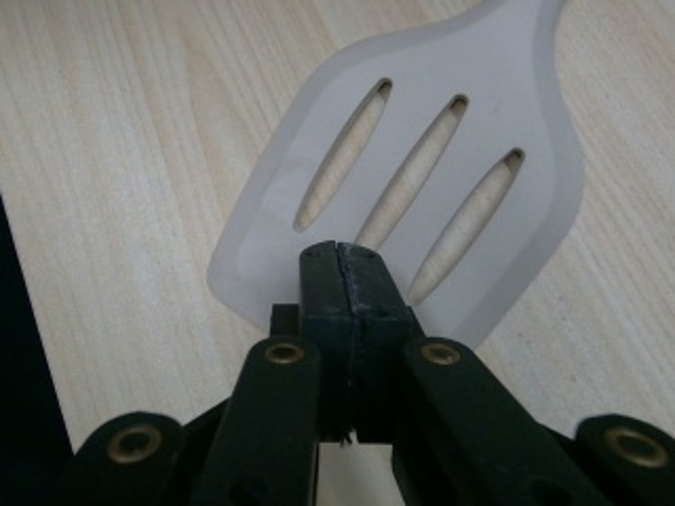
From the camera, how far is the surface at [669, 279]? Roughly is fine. Roughly 0.12 m.
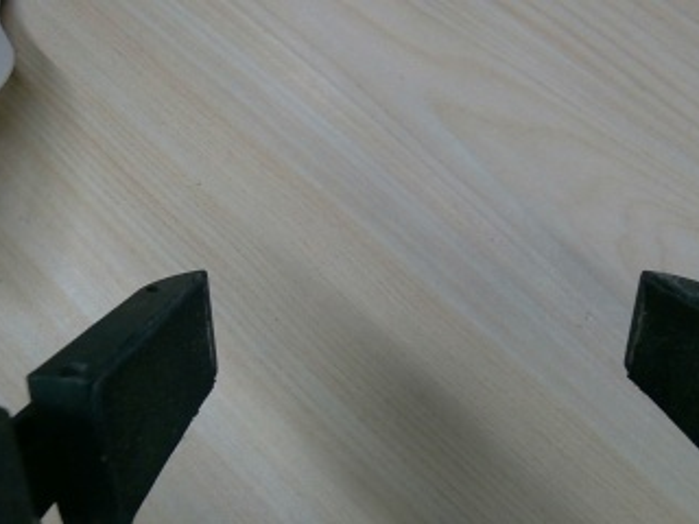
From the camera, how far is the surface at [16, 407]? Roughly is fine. Roughly 0.15 m.
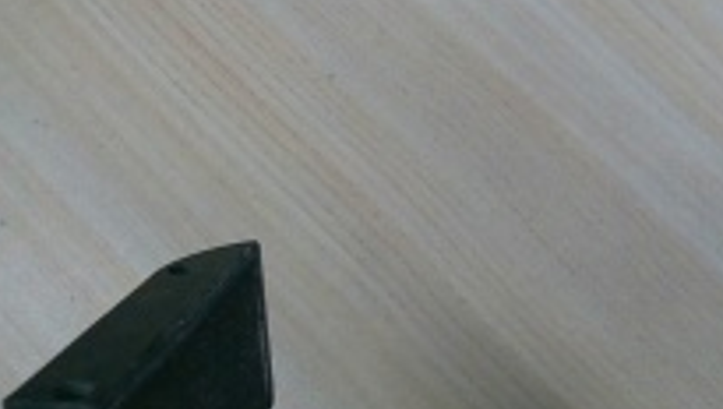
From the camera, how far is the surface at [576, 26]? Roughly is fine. Roughly 0.16 m.
